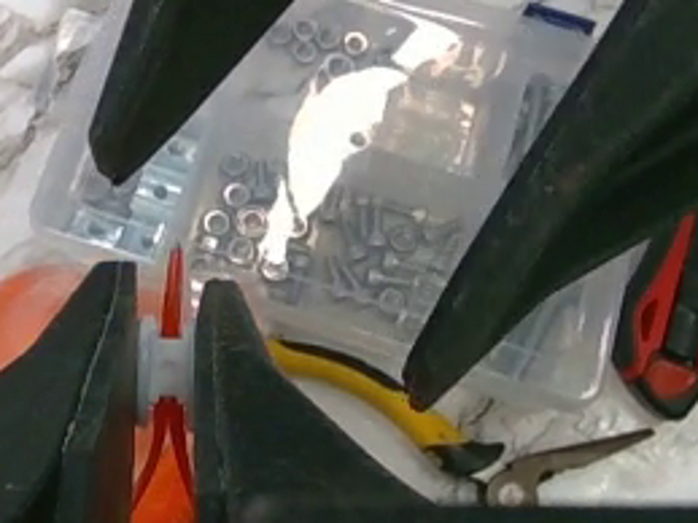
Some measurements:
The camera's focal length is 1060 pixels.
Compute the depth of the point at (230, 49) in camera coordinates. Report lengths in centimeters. 18.0cm
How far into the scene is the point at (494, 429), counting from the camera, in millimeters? 399mm
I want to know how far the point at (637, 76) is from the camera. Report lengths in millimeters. 135mm
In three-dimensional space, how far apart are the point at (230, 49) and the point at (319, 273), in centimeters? 22.1cm
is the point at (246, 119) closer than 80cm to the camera yes
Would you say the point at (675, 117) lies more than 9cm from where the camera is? yes
